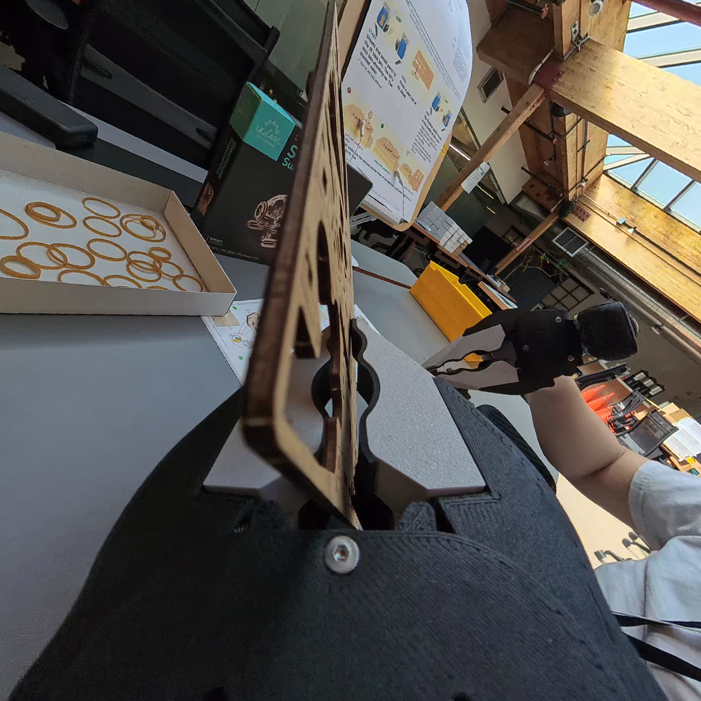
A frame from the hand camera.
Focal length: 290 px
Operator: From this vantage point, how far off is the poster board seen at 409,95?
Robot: It's roughly 49.5 centimetres from the lens.
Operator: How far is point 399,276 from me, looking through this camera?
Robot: Point 399,276 sits about 92.0 centimetres away.
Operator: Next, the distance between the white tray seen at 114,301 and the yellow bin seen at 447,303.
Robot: About 70.9 centimetres apart.
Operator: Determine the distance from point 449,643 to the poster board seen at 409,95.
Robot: That's roughly 65.9 centimetres.
